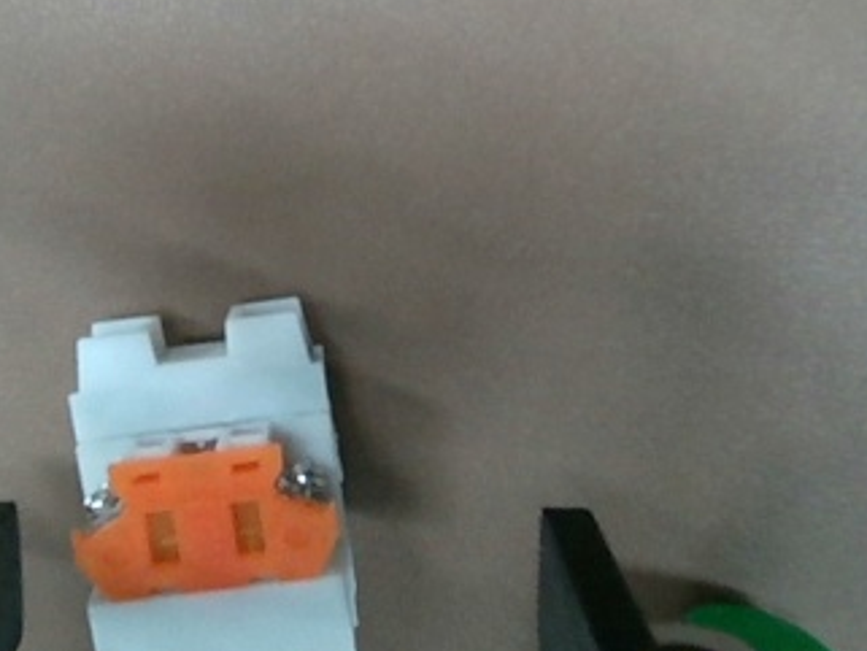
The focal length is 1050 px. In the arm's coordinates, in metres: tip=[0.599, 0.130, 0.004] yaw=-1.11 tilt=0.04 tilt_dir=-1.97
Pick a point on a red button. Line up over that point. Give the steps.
Red button: pixel (214, 565)
Where the gripper would land: (277, 580)
Offset right in the image ~ -0.008 m
Offset up in the image ~ 0.011 m
Image right, in the arm's axes = (cos(yaw), sin(yaw)) = (cos(-1.11), sin(-1.11)) = (0.445, -0.896)
Image up, in the arm's axes = (-sin(yaw), cos(yaw)) = (0.896, 0.445)
Move = offset right * image right + offset up * image up = -0.008 * (0.445, -0.896) + 0.011 * (0.896, 0.445) = (0.006, 0.012) m
New position = tip + move = (0.599, 0.130) + (0.006, 0.012) = (0.605, 0.142) m
Distance to move = sqrt(0.006**2 + 0.012**2) = 0.013 m
Lined up before the move (within 0.02 m)? 0.013 < 0.02, so yes
